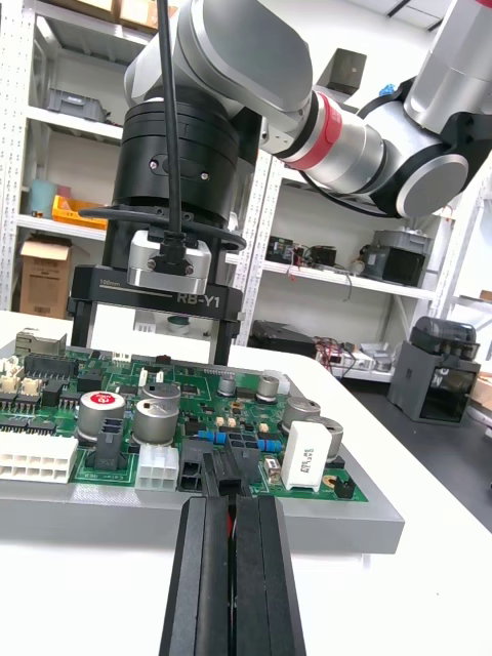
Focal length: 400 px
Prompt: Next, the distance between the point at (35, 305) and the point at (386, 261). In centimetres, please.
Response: Approximately 233.5 centimetres

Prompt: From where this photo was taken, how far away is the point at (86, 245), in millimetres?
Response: Approximately 2552 millimetres

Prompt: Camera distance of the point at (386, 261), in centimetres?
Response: Approximately 285.9 centimetres

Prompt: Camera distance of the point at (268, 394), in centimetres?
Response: Approximately 24.3 centimetres

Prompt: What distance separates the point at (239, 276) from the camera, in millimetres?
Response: Approximately 2508 millimetres

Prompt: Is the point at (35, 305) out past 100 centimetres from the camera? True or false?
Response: True

